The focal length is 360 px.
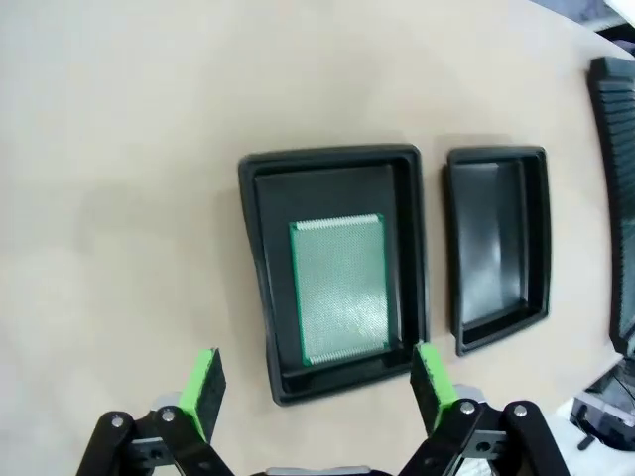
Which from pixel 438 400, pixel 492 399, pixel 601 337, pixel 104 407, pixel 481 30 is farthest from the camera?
pixel 601 337

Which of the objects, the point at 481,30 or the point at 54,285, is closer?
the point at 54,285

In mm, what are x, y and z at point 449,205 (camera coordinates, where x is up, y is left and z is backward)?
(35, -122, -317)

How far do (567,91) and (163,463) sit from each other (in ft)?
1.77

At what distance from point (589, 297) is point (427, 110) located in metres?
0.39

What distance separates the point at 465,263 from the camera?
1.078 feet

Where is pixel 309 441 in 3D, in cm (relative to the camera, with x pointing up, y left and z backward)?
(-18.9, 0.9, -30.4)

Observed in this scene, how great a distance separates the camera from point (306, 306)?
0.29 metres

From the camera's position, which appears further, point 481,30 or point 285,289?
point 481,30

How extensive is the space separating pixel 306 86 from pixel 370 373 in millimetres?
240

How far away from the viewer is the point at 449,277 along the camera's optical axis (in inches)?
12.88

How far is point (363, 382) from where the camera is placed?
279mm

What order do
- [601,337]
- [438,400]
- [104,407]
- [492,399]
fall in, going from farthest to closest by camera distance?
[601,337] > [492,399] > [104,407] > [438,400]

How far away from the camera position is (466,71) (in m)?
0.31

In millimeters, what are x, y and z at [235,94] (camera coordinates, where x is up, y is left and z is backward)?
(111, 62, -249)

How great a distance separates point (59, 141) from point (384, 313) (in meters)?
0.30

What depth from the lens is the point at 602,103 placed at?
367mm

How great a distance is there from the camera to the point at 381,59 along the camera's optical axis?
11.04 inches

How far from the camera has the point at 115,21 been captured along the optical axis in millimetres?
210

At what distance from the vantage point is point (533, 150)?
309mm

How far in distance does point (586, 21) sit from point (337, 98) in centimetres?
266.5

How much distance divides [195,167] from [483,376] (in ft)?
1.21
